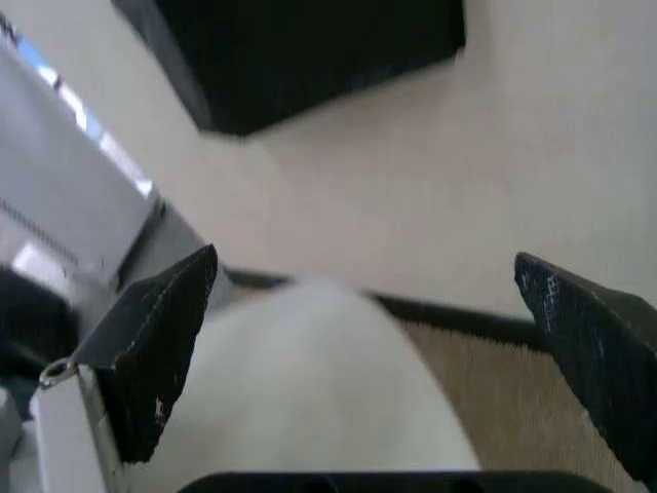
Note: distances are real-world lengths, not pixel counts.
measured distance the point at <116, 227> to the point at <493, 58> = 131 cm.
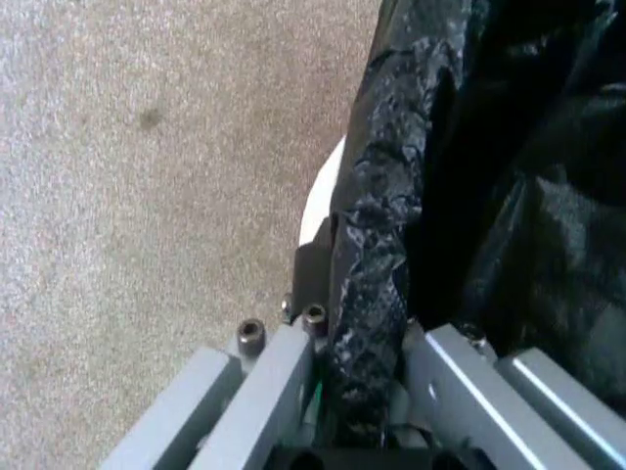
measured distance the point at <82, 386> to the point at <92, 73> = 20 cm.
